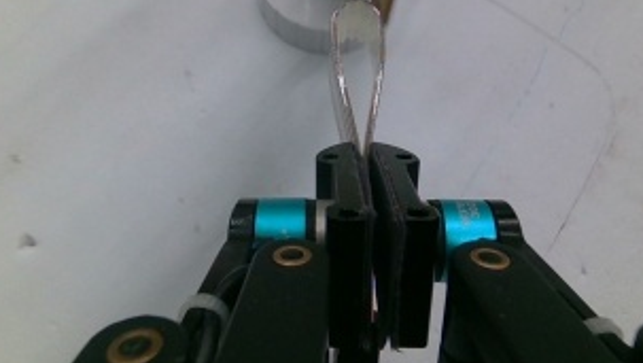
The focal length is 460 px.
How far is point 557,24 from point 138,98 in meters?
0.177

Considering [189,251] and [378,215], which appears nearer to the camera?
[378,215]

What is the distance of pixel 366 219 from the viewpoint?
0.265 feet

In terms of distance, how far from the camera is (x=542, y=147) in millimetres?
179

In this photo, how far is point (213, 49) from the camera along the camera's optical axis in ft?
0.607

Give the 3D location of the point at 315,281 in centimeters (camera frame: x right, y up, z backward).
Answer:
(-0.1, -1.4, -6.7)

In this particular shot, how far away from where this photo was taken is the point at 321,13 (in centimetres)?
17.7

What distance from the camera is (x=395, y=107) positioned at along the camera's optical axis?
18.1 cm

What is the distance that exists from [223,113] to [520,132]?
116mm

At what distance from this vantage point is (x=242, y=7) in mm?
191

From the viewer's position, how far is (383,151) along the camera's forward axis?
115mm

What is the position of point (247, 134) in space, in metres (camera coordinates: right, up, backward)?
(-0.028, 0.018, -0.175)

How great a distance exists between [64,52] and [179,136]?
62 mm

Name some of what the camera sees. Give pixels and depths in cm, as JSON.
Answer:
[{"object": "spoon", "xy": [357, 79], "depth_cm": 18.3}]

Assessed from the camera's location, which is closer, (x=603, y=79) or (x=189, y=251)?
(x=189, y=251)

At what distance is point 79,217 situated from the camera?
164mm

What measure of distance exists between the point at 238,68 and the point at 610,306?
0.162 m

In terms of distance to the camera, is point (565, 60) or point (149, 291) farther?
point (565, 60)
